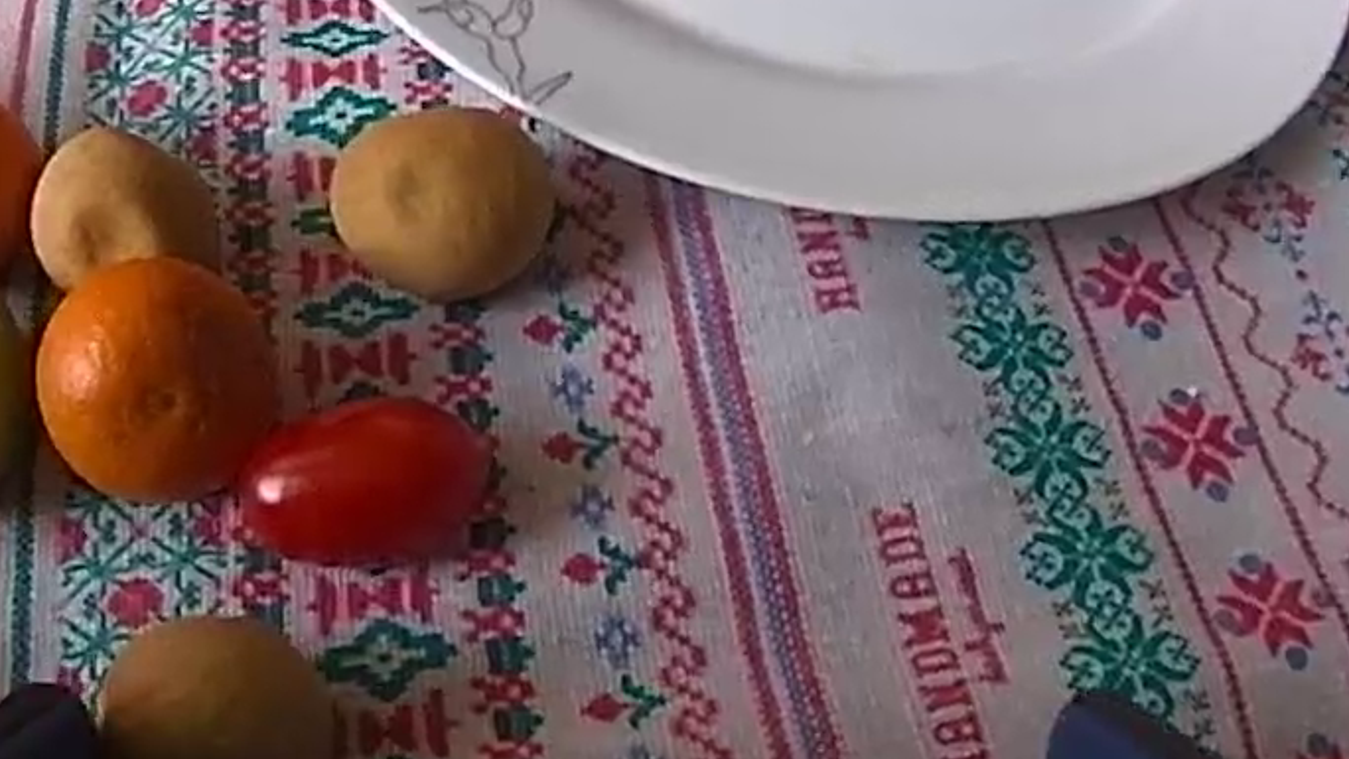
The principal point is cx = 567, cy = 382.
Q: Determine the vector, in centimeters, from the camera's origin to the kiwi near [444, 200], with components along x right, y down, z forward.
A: [-1.7, -2.1, 19.5]
